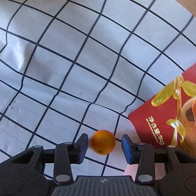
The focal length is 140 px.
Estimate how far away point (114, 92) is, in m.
0.18
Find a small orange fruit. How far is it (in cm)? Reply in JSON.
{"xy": [103, 142], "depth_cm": 15.7}
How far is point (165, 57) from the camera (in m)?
0.17
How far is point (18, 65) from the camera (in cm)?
13.7
